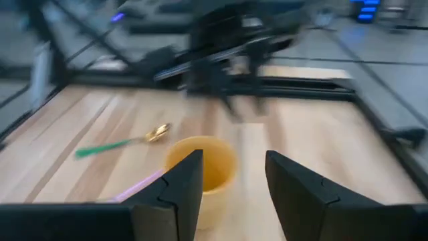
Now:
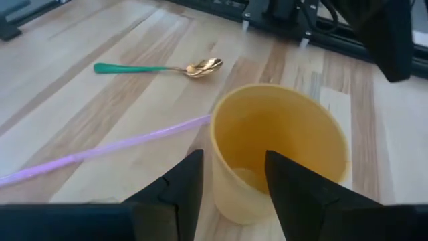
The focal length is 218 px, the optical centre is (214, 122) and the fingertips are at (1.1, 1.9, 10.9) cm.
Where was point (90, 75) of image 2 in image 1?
[75, 160]
